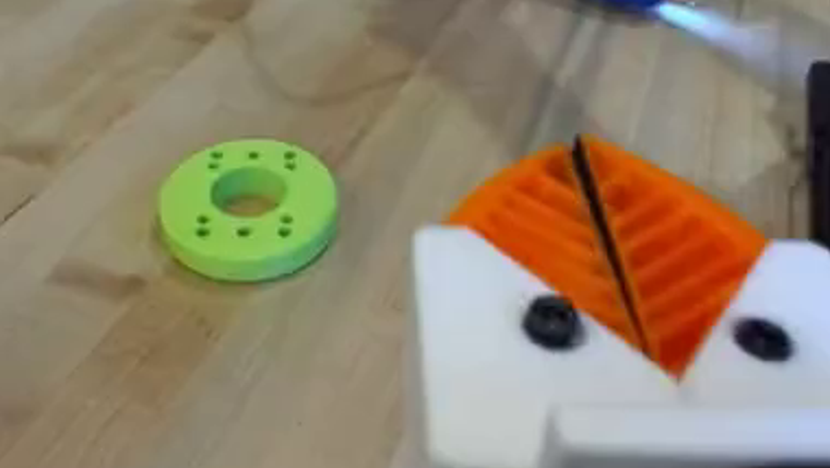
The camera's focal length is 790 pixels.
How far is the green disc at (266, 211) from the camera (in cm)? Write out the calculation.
Physical size ≈ 8.7 cm
Opposite edges: (158, 211), (337, 211)
Apparent size = 337 - 158 = 179 px
Depth = focal length · physical size / apparent size = 790 · 8.7 / 179 = 38.4 cm
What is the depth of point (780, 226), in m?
0.421
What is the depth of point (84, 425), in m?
0.313
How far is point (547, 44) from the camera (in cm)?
55.9
